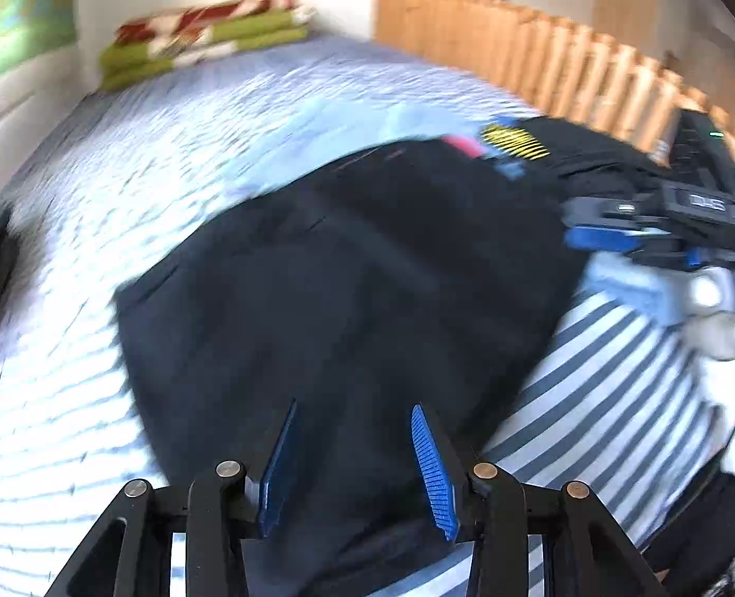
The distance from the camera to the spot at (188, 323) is 21.3 centimeters.
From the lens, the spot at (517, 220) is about 32.2 centimeters away.
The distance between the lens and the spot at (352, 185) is 31.6 centimeters.
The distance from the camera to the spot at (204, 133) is 46.2 centimeters.
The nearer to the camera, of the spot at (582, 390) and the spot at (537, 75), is the spot at (582, 390).
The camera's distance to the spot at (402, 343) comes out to 22.7 centimeters.
